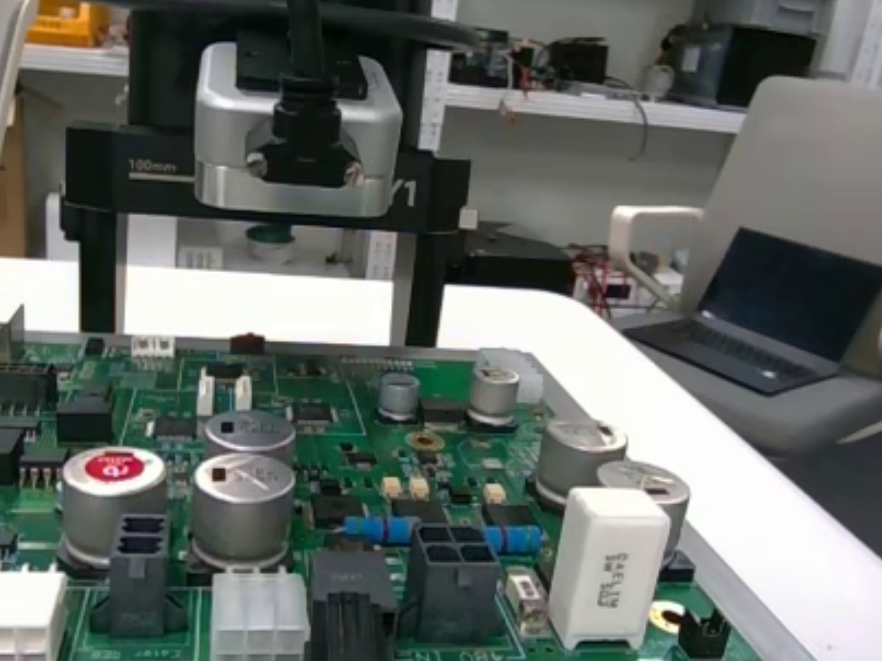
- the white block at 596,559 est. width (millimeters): 17
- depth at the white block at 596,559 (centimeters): 13.7
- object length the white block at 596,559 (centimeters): 2.6
